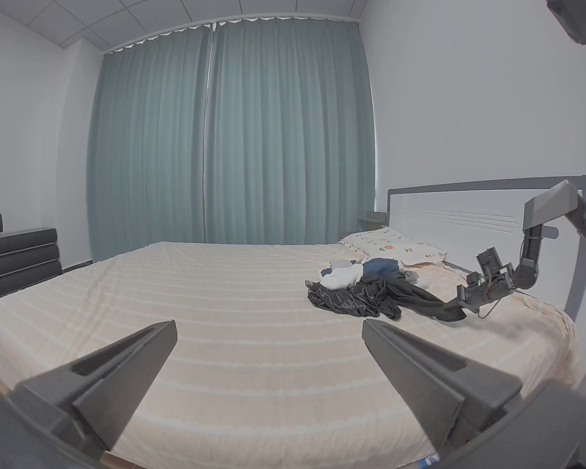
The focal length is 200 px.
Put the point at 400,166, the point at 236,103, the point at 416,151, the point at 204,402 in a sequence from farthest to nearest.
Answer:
1. the point at 236,103
2. the point at 400,166
3. the point at 416,151
4. the point at 204,402

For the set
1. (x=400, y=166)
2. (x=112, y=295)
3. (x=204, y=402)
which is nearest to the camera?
(x=204, y=402)

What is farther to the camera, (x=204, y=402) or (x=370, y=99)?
(x=370, y=99)

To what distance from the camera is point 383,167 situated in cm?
175.5

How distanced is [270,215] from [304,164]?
58.9 cm

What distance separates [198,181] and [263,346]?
179.1cm

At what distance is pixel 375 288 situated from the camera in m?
0.67

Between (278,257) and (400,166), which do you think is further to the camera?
(400,166)

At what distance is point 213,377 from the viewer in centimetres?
33.5

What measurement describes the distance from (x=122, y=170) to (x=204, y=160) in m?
1.02

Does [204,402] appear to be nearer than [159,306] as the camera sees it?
Yes

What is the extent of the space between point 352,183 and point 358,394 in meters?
1.89

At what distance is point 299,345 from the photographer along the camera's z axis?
462 mm

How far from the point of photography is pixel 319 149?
6.127 ft

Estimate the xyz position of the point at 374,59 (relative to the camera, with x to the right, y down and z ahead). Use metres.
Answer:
(0.880, -1.743, 1.585)

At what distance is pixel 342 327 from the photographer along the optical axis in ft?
1.77

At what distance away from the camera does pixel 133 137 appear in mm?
1665

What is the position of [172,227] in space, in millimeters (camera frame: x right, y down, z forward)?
(-1237, -63, 1866)

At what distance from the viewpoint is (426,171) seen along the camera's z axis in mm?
1182

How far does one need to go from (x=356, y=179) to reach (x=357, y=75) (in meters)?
1.13

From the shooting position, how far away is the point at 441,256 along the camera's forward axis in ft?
3.35

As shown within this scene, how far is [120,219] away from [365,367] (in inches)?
101.01

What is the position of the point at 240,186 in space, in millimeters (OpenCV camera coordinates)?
(-499, -460, 1865)
